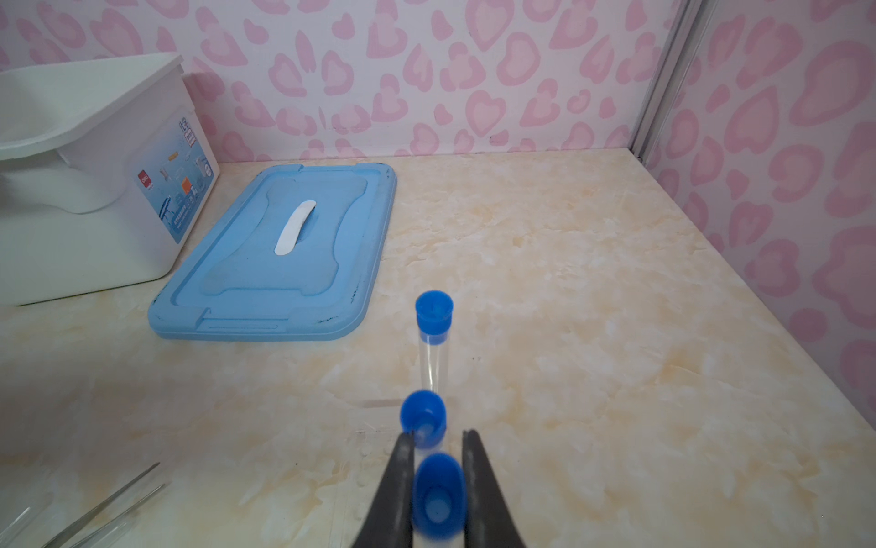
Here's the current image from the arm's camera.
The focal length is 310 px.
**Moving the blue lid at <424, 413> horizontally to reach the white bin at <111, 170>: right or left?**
left

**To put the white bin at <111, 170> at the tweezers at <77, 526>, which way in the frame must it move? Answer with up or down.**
down

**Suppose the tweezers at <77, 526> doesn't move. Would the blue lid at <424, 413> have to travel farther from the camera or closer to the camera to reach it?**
farther

